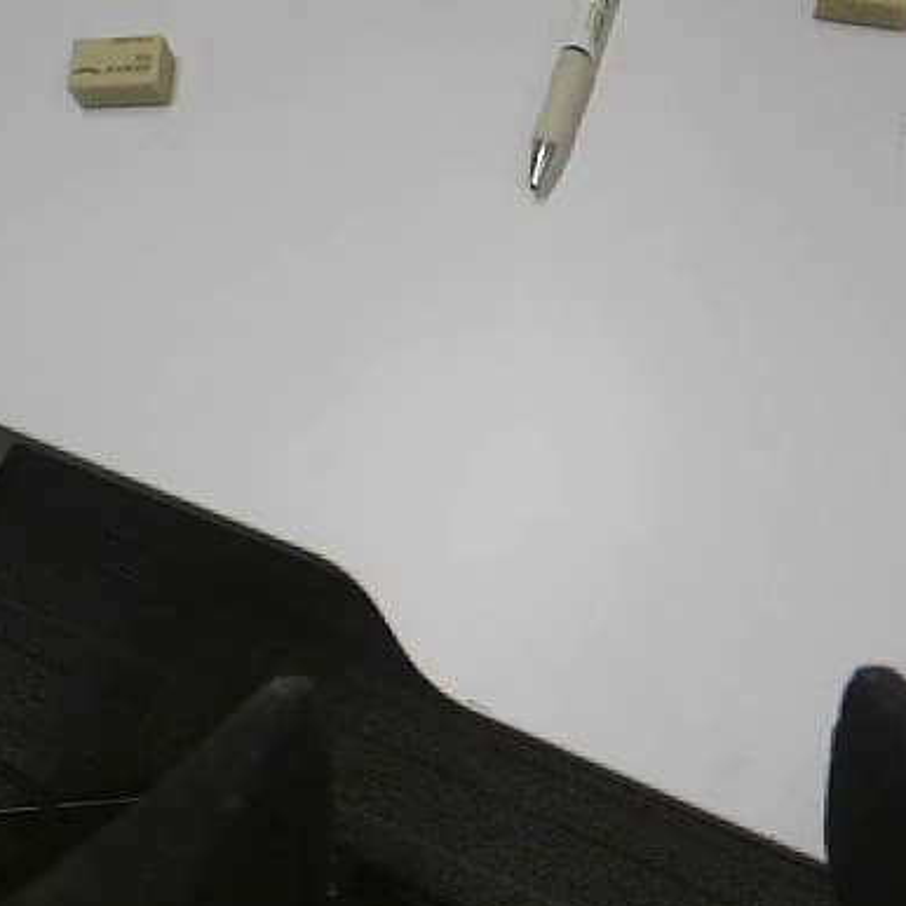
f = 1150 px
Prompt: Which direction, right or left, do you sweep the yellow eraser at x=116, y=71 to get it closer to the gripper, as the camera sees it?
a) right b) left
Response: a)

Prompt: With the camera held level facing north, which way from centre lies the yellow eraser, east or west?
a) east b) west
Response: b)

